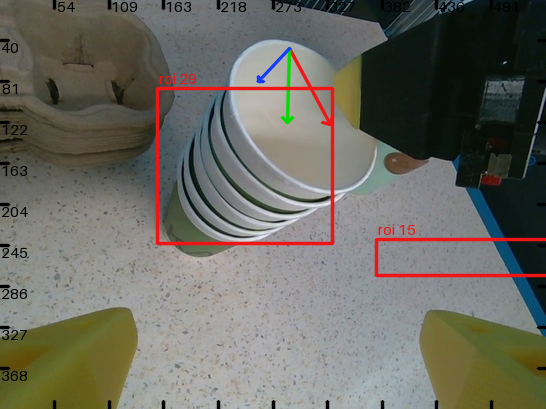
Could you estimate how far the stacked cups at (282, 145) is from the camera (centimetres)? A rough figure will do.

21

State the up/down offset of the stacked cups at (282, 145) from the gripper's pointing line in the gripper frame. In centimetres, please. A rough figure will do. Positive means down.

-1

